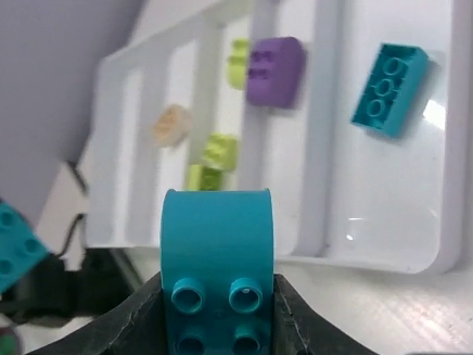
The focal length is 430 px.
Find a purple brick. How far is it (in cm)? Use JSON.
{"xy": [277, 58], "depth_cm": 37.3}
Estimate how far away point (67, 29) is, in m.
0.64
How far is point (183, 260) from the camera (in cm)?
11.7
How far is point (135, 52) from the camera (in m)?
0.58
